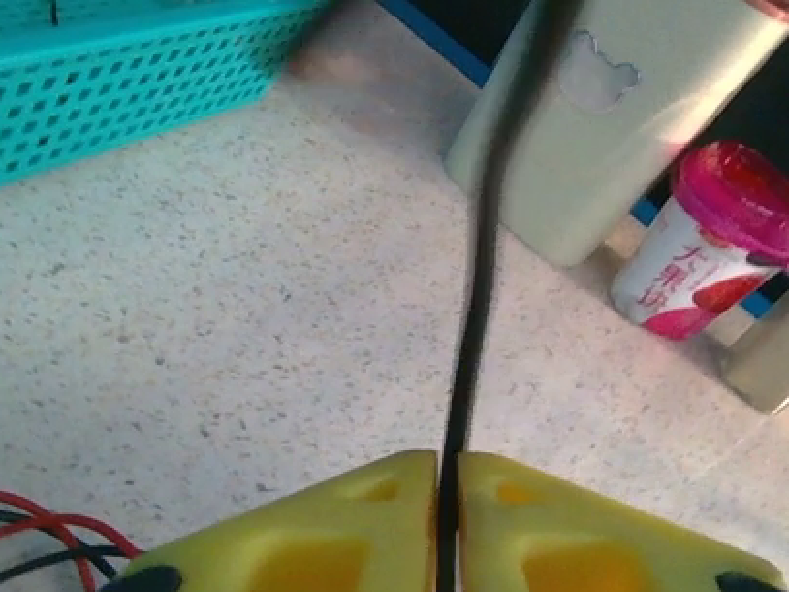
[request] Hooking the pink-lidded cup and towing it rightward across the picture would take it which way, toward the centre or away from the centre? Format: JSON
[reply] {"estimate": "away from the centre"}
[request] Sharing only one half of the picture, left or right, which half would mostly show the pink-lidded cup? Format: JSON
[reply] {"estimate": "right"}
